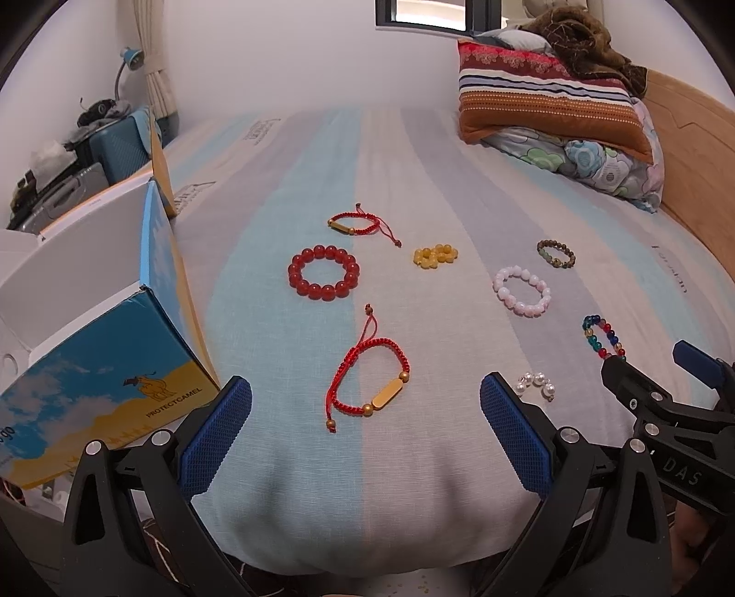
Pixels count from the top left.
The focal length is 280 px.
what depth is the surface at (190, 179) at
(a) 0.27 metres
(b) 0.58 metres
(b)
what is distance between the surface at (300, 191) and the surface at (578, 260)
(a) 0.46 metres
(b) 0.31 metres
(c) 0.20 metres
(a)
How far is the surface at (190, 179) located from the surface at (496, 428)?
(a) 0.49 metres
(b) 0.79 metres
(b)
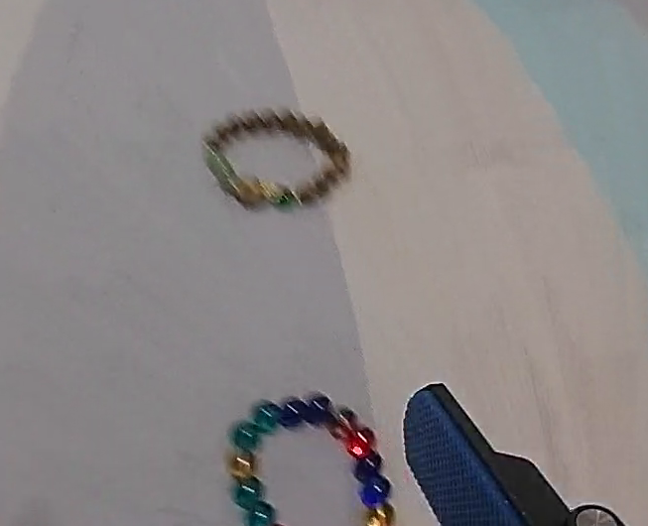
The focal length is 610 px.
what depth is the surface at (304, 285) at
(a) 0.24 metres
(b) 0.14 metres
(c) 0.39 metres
(a)
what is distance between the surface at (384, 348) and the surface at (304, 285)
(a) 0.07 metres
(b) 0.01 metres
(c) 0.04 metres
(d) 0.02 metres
(c)
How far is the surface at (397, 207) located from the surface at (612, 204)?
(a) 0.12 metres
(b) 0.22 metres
(a)
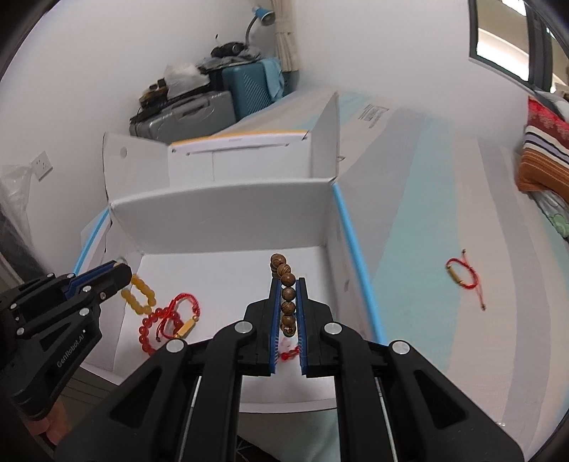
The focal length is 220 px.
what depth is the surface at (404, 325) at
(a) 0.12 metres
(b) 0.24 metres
(b)
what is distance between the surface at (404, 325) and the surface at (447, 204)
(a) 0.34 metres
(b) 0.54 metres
(a)
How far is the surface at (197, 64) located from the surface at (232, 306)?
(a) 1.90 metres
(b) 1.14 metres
(b)
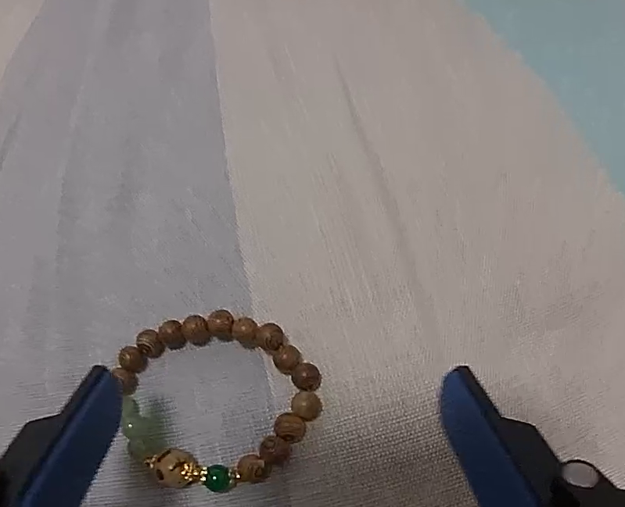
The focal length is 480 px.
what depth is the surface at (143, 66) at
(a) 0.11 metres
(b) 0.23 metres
(b)
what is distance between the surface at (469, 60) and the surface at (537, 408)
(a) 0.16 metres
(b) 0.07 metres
(a)
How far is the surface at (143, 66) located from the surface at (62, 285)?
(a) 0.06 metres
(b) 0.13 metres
(b)
